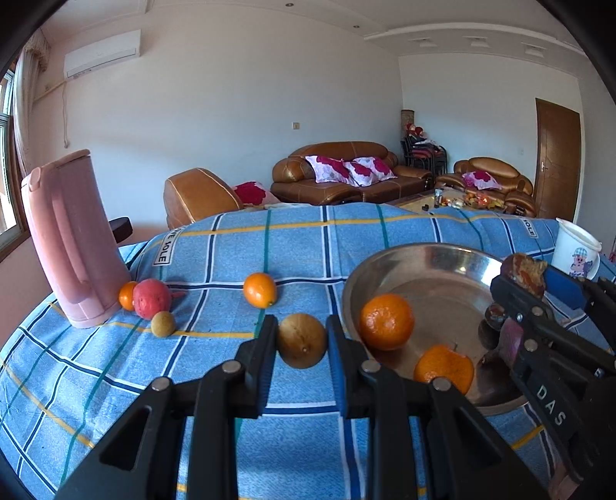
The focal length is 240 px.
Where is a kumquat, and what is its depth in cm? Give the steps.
Location: (260, 289)
Edge pixels: (244, 295), (275, 285)
Size in pixels = sqrt((275 - 244)^2 + (295 - 285)^2) = 33 px
Real size ≈ 3.5 cm
Depth = focal length * real size / size in pixels = 240 * 3.5 / 33 = 25.5 cm
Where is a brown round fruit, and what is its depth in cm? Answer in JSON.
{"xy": [302, 340], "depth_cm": 10.2}
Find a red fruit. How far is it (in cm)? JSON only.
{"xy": [152, 298], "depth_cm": 22.6}
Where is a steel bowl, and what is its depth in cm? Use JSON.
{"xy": [435, 258], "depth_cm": 26.5}
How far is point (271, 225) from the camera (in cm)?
31.5
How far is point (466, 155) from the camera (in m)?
2.947
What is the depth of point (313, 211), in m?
0.321
